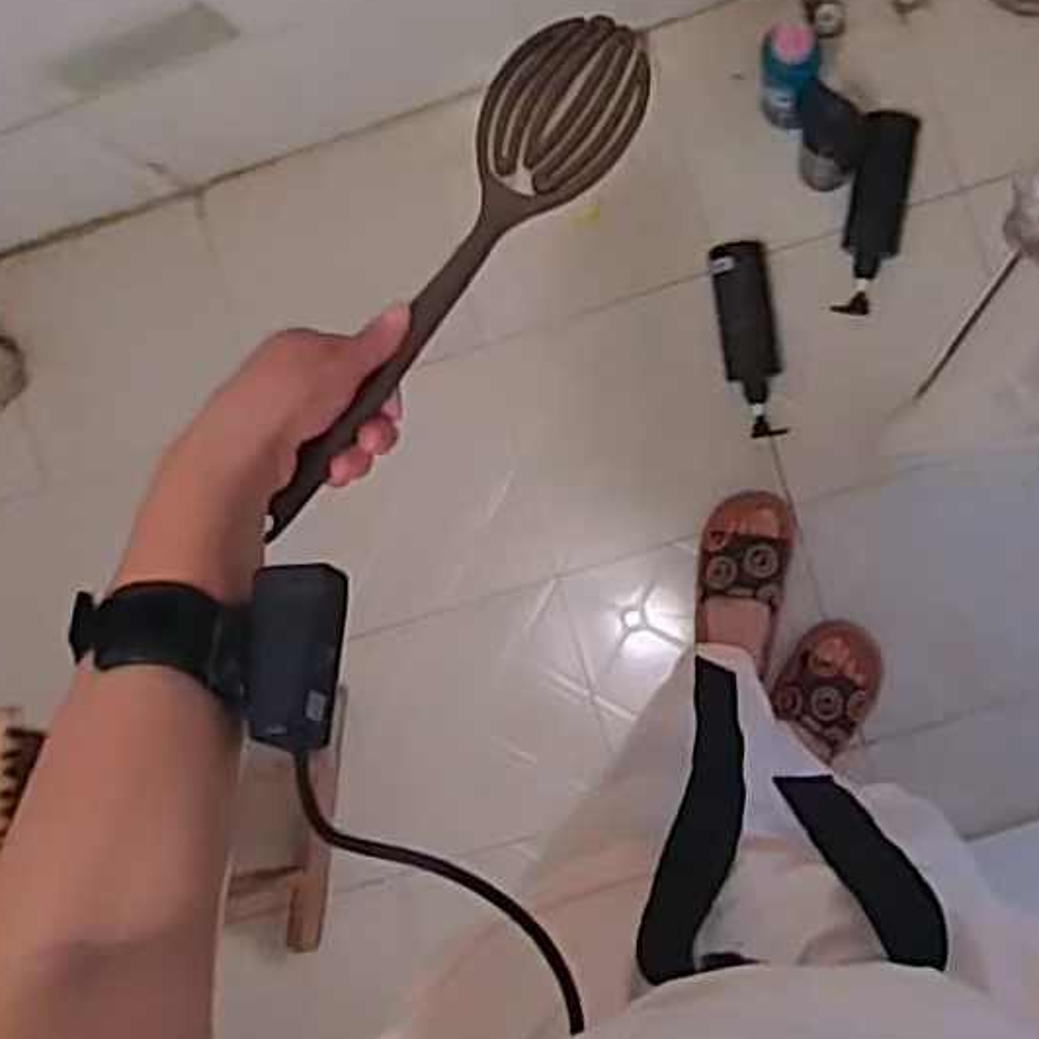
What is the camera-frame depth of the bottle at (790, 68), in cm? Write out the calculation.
Opposite edges: (789, 21), (791, 129)
True span across the view ≈ 11.6 cm
Apparent span = √((791 - 789)² + (129 - 21)²) = 108 px
Focal length ≈ 1170 px
Distance = focal length · true span / apparent span = 1170 · 11.6 / 108 = 125.7 cm
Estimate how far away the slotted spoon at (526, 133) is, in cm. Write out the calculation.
Opposite edges: (639, 34), (266, 535)
True span across the view ≈ 32.5 cm
Apparent span = √((639 - 266)² + (535 - 34)²) = 625 px
Distance = focal length · true span / apparent span = 1170 · 32.5 / 625 = 60.8 cm
